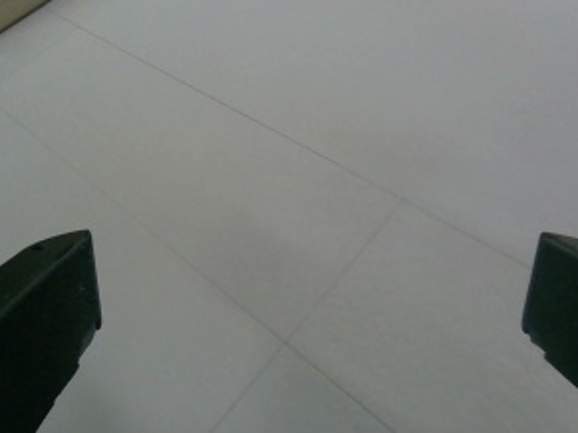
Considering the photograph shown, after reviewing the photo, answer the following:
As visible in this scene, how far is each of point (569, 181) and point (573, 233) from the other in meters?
0.030

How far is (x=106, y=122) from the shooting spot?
0.281m

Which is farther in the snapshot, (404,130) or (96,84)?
(96,84)

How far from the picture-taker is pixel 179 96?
28.5cm

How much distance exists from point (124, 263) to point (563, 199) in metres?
0.219

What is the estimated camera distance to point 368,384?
0.176 meters

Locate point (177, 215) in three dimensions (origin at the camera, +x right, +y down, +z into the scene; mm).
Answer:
(-61, -1, 233)

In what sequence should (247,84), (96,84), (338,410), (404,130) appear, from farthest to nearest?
(96,84)
(247,84)
(404,130)
(338,410)

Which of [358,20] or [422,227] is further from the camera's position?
[358,20]

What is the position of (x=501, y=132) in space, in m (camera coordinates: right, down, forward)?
(0.114, -0.045, 0.236)

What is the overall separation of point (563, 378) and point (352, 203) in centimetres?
11.4

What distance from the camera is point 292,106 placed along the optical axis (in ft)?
0.873

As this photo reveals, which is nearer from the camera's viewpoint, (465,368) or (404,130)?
(465,368)

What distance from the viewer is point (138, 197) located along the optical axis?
0.243 metres

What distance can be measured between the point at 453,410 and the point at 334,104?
175mm

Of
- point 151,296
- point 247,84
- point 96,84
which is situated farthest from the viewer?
point 96,84

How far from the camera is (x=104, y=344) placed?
19.8 centimetres

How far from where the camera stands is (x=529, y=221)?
20.6cm

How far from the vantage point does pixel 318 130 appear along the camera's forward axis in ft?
0.830

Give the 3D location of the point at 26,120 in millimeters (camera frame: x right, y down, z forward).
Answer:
(-183, -67, 292)

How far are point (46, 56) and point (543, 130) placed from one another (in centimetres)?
34.8

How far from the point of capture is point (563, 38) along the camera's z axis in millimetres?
268

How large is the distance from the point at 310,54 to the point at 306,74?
0.066 ft
